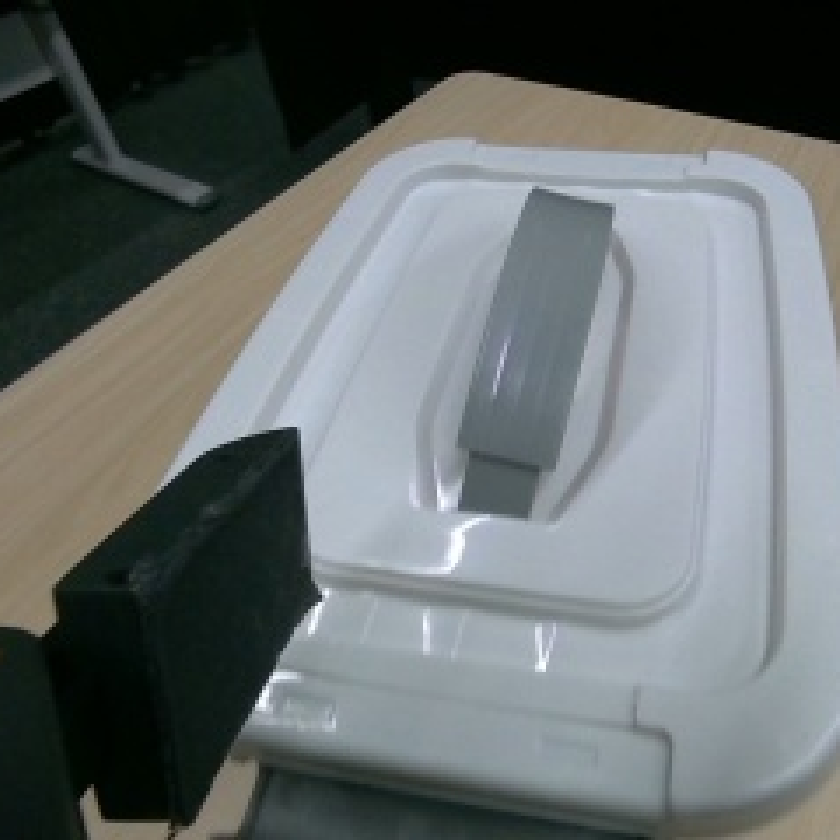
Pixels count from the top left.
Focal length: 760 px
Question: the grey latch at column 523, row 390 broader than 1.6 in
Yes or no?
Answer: No

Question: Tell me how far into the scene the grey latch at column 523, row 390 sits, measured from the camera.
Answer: 7.1 in

